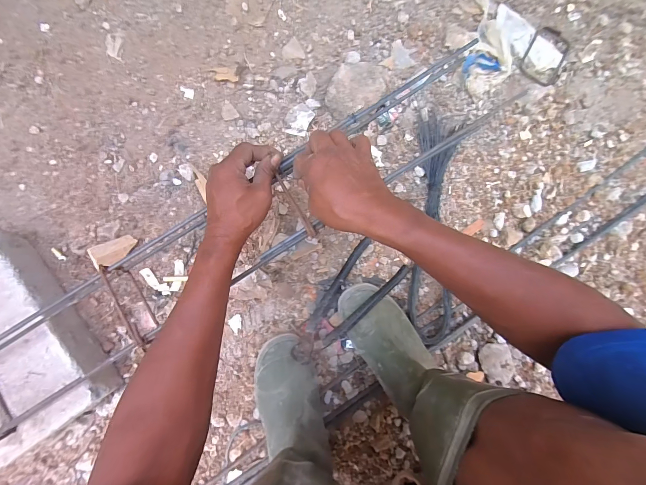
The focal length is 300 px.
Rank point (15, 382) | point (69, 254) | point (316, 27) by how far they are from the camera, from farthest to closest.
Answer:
point (316, 27) > point (69, 254) > point (15, 382)

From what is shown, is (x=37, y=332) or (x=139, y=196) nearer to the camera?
(x=37, y=332)

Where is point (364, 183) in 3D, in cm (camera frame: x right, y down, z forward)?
(4.2, -5.9, 30.1)

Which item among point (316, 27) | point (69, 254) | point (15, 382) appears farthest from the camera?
point (316, 27)

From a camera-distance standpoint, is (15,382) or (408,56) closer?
(15,382)

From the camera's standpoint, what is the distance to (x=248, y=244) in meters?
0.548

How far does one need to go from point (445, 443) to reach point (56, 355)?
53.9 centimetres

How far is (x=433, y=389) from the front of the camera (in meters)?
0.332

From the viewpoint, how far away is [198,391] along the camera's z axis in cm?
28.5

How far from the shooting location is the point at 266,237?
54.5cm

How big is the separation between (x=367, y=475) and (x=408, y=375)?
24.6cm

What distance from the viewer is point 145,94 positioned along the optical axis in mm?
554

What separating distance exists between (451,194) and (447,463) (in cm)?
44.9

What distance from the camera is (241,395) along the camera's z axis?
1.778 feet

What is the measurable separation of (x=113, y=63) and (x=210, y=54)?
0.568ft

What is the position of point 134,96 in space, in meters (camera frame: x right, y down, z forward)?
(-0.346, -0.269, 0.552)

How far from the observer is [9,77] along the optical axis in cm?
52.8

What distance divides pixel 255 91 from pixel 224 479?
27.61 inches

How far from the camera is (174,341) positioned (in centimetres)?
29.2

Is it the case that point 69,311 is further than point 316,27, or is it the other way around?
point 316,27

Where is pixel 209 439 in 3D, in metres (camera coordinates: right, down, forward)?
(-0.201, 0.349, 0.531)

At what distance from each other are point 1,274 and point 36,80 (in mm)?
352

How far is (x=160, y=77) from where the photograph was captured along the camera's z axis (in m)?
0.556
